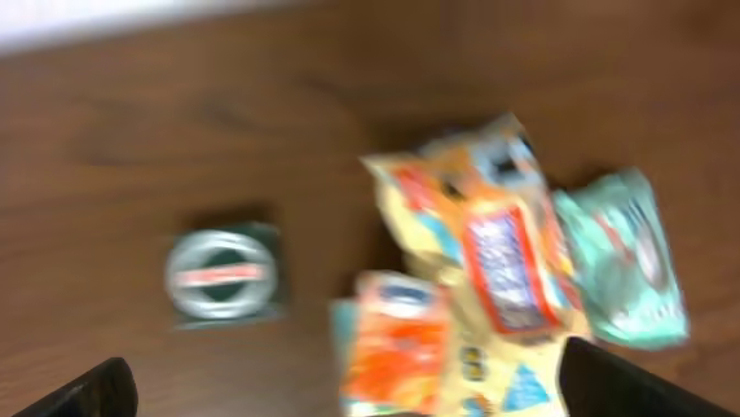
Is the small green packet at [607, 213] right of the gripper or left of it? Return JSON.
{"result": "right"}

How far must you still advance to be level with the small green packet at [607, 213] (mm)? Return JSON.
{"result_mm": 195}

